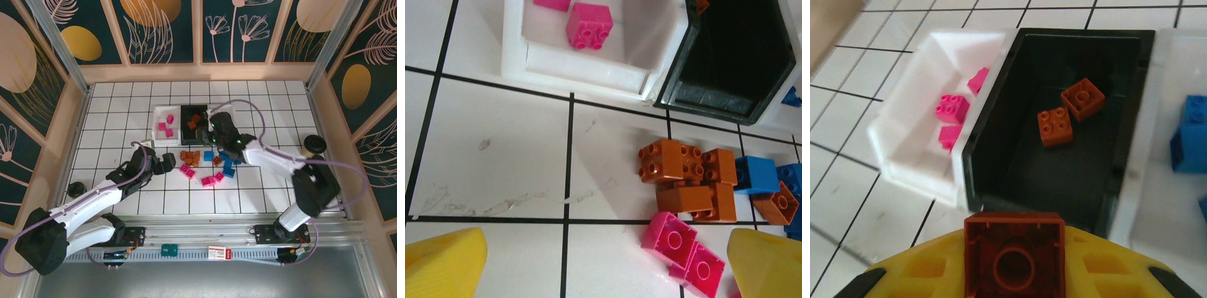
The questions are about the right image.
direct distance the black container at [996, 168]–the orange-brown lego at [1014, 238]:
163 mm
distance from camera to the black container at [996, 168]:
241 mm
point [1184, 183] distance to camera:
209 mm
